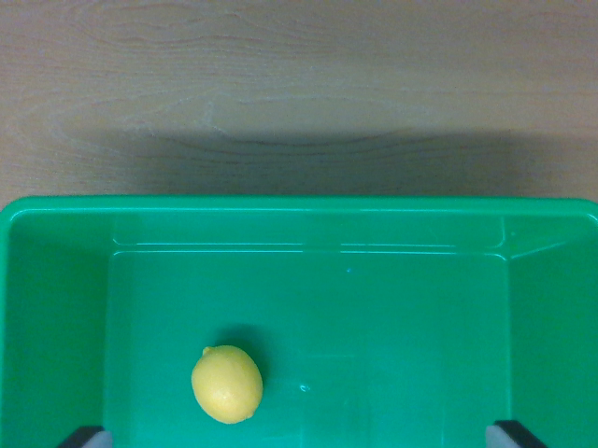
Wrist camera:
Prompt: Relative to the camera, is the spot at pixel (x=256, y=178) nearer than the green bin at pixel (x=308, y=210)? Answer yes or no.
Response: no

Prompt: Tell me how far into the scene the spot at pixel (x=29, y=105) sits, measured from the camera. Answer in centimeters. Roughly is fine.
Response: around 52 cm

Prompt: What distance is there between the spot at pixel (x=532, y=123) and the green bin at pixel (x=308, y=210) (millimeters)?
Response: around 245 mm

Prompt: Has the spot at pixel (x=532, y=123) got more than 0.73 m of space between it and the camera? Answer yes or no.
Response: no

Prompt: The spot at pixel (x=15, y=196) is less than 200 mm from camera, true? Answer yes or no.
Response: no

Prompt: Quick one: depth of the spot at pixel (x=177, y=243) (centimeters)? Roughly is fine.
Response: around 49 cm

